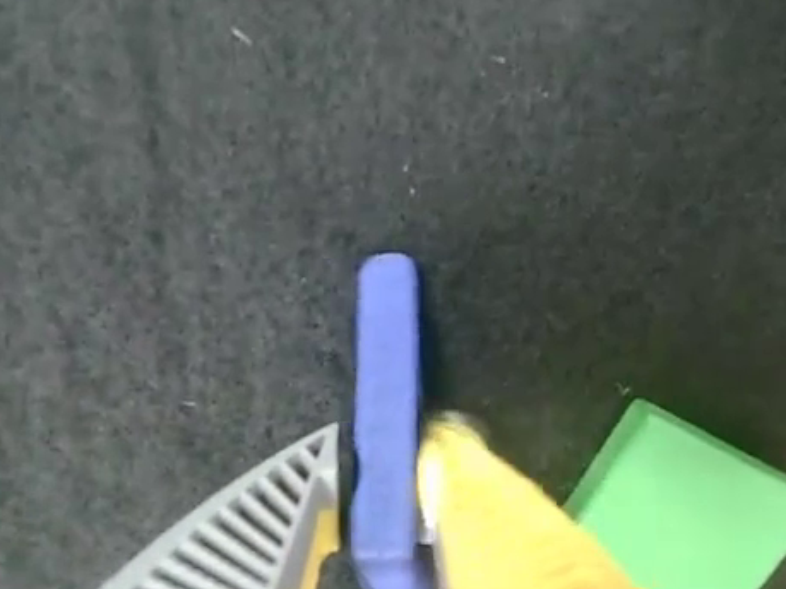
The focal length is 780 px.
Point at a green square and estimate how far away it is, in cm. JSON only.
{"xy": [697, 519], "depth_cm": 12.8}
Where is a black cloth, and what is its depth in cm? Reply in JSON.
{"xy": [655, 153], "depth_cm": 11.8}
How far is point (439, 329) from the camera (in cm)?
12.8
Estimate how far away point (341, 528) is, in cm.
11.9
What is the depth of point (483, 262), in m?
0.12
